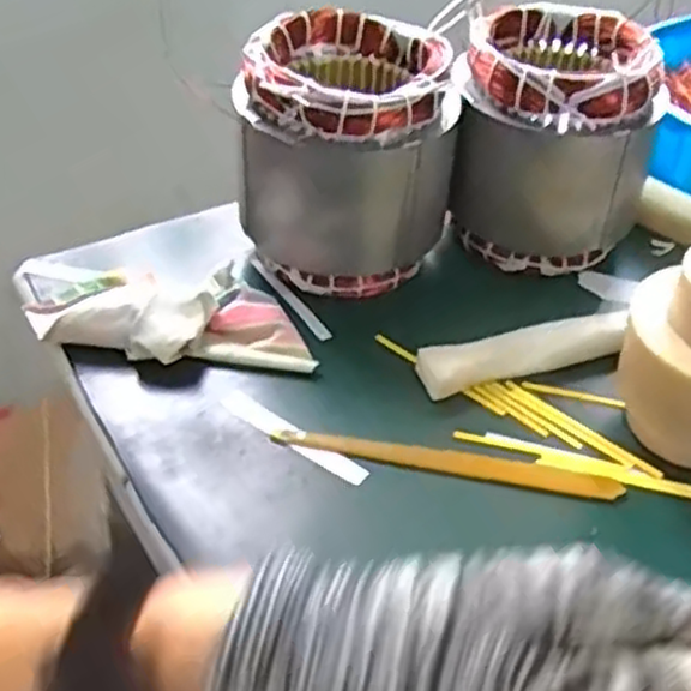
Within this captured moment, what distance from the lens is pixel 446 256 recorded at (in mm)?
699

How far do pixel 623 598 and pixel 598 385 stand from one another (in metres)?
0.397

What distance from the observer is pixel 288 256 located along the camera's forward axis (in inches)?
26.57

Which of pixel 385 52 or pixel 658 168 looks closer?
pixel 385 52

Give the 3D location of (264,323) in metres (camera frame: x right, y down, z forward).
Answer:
(-0.055, -0.016, 0.611)

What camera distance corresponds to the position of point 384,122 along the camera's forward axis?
1.844 ft

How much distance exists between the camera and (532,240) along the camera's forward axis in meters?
0.660

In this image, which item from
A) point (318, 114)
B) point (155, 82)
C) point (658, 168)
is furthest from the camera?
point (155, 82)

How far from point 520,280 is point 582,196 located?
0.087 meters

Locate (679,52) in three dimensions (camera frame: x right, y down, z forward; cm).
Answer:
(33.3, -29.3, 86.6)

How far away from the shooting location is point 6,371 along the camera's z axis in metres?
1.414

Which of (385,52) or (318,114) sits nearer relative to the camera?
(318,114)

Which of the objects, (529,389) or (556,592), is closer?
(556,592)

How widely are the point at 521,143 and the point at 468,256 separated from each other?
0.348ft

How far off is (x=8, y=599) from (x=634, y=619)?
0.180 meters

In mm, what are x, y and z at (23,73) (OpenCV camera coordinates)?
(-501, -425, 1404)

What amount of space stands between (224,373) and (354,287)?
0.114m

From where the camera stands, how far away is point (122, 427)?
55.7 cm

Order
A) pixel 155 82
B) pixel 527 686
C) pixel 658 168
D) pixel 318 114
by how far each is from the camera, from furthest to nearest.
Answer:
pixel 155 82 → pixel 658 168 → pixel 318 114 → pixel 527 686

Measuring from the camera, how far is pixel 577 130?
604 mm

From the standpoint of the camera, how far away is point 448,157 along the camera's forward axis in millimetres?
609

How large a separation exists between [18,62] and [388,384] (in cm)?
108.0

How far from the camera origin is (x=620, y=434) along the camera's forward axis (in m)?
0.586
